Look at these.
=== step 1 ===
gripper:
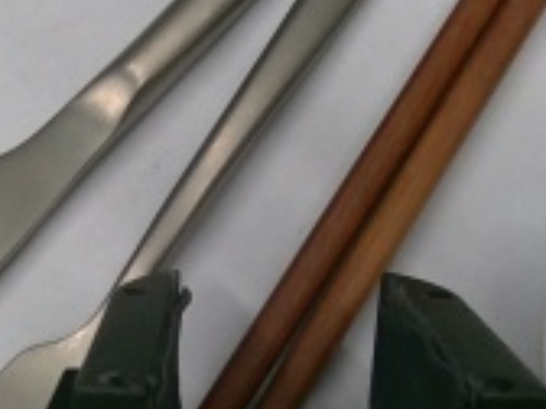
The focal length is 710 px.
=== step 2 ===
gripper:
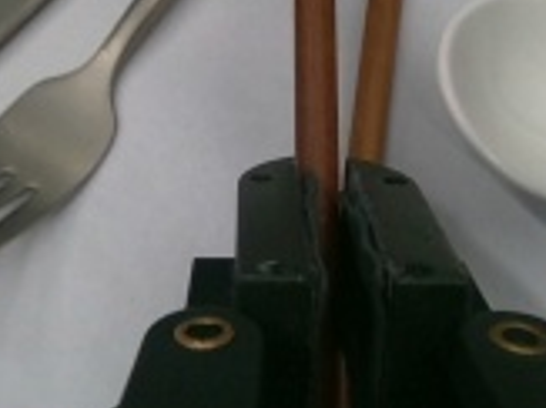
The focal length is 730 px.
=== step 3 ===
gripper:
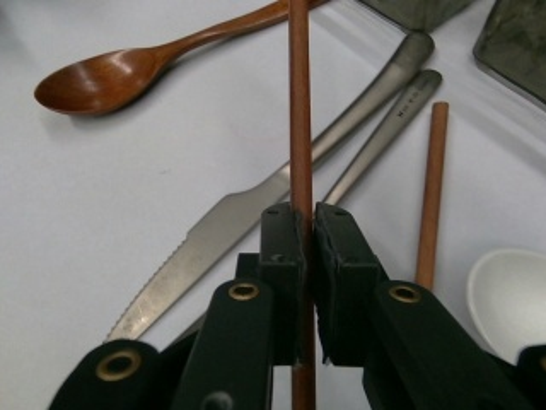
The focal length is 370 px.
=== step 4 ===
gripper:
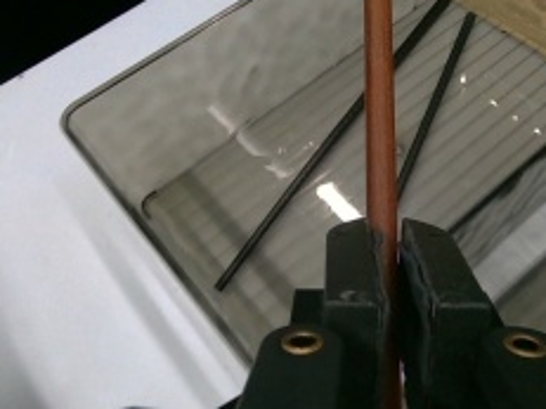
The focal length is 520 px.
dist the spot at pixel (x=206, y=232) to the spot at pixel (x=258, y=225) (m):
0.028
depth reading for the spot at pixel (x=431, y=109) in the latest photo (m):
0.286
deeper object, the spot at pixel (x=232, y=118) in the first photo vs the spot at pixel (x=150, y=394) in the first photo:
spot at pixel (x=232, y=118) in the first photo
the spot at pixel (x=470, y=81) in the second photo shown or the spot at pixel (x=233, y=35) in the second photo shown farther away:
spot at pixel (x=233, y=35) in the second photo shown
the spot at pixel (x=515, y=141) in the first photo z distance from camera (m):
0.138
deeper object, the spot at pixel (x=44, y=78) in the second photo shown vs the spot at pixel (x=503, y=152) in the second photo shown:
spot at pixel (x=44, y=78) in the second photo shown
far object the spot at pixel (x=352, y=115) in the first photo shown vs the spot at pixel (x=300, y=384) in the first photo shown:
spot at pixel (x=352, y=115) in the first photo shown
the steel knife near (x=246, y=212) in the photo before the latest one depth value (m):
0.166
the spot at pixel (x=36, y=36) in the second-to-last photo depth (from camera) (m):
0.248
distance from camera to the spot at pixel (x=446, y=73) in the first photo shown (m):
0.139
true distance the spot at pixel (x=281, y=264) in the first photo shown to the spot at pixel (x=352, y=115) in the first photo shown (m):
0.033
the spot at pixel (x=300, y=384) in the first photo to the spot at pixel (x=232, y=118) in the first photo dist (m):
0.050
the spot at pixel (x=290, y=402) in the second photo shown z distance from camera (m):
0.076
